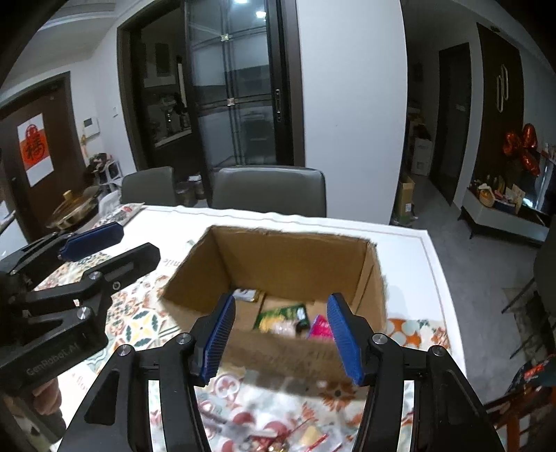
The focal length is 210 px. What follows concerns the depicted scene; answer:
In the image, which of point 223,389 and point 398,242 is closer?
point 223,389

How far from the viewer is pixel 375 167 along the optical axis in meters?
1.150

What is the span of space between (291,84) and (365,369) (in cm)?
129.5

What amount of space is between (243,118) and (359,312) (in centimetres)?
140.8

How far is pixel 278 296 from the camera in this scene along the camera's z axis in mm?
369

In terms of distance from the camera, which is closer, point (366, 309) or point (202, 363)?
point (202, 363)

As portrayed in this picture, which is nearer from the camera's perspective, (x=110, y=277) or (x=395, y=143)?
(x=110, y=277)

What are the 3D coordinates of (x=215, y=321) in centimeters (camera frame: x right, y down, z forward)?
(-3.1, 3.9, 9.4)

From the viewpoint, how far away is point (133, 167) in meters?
1.615

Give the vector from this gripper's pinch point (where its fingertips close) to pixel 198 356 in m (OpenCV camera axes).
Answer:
(-0.034, 0.010, -0.057)

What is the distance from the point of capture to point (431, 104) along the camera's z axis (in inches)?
85.56

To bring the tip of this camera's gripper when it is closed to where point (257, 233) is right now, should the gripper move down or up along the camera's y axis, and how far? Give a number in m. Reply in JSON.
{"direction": "up", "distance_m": 0.045}

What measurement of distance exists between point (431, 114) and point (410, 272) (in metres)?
3.380

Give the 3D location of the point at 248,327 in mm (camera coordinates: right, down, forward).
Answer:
(-52, 141, 320)

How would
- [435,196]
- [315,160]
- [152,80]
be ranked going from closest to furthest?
[315,160] < [152,80] < [435,196]

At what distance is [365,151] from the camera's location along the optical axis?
1.114 meters

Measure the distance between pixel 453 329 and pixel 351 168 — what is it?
1.111 m

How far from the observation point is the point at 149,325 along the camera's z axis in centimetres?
33.4

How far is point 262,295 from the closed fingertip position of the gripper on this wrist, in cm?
25.0

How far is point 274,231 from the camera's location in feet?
0.950

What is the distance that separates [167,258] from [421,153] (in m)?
3.454

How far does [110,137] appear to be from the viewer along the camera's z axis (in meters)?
1.439

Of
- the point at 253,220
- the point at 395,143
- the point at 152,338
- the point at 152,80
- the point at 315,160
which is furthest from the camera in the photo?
the point at 152,80

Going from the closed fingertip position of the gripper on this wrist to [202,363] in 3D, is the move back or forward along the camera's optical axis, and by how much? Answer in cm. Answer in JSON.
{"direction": "back", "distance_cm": 6.0}

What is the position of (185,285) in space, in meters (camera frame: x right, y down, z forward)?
(-0.122, 0.059, 0.250)

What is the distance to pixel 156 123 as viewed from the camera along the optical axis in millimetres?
2157

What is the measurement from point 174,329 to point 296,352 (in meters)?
0.263
